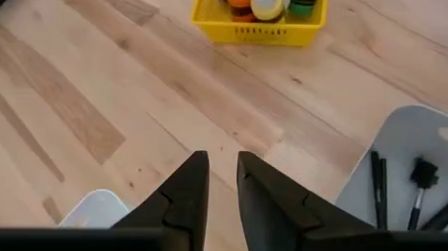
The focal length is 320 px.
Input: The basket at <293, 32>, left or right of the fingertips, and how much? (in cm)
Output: right: 10.2 centimeters
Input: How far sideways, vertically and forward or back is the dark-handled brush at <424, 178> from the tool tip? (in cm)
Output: right: 20.5 centimeters, down: 10.9 centimeters, forward: 16.0 centimeters
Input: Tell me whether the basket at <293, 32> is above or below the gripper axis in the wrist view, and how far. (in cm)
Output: up: 1.0 centimeters
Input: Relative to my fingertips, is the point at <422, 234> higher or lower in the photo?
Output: lower
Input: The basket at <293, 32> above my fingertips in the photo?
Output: yes
